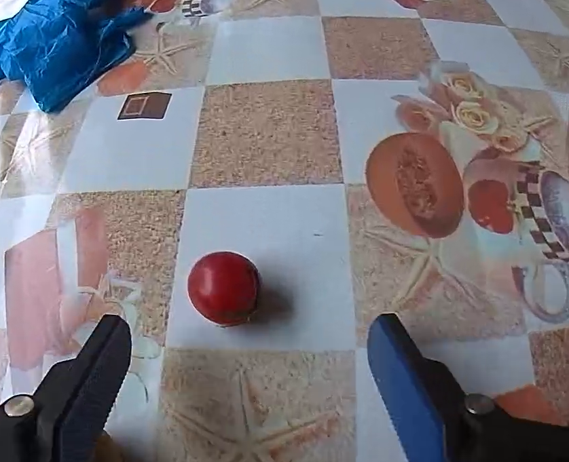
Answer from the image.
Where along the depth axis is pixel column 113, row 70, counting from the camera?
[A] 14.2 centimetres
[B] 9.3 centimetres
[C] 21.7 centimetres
C
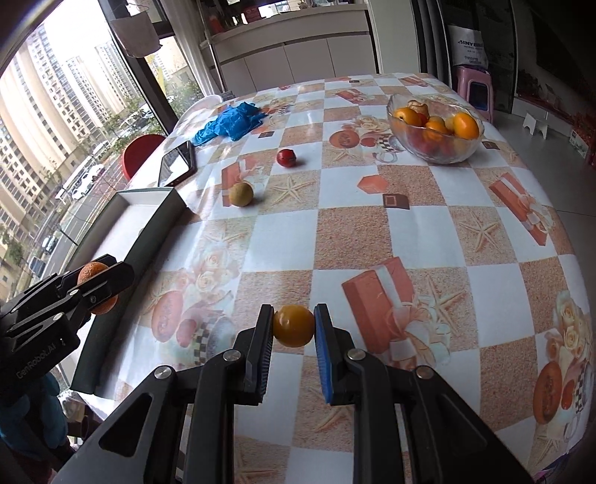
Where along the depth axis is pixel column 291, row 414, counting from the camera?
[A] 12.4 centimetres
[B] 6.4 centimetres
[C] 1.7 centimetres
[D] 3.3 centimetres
A
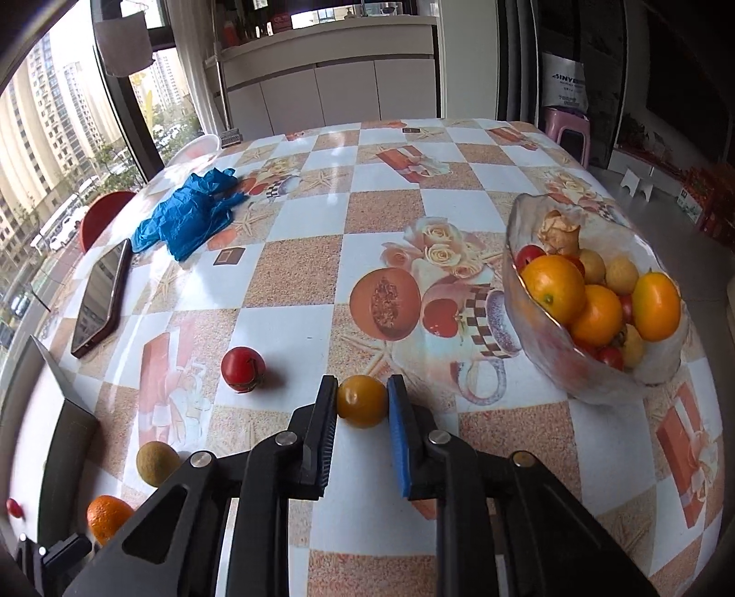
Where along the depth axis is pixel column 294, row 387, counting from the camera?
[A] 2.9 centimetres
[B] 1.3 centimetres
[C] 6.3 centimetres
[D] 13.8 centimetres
D
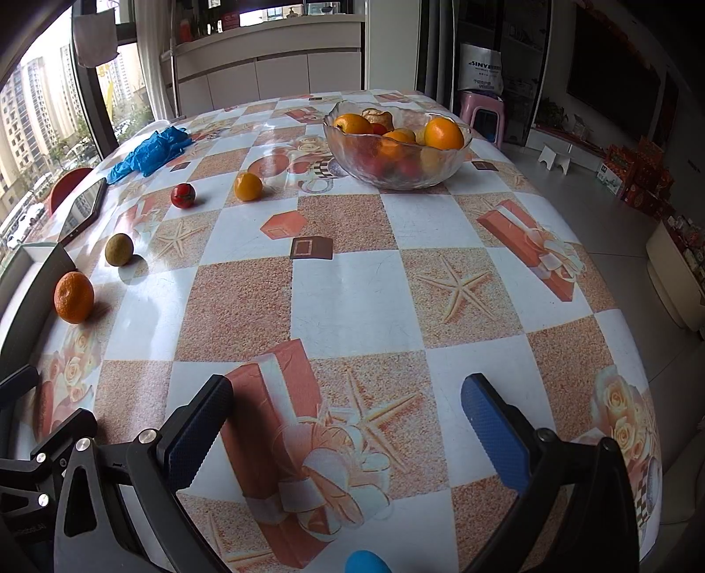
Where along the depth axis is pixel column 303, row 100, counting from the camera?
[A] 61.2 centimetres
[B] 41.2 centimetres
B
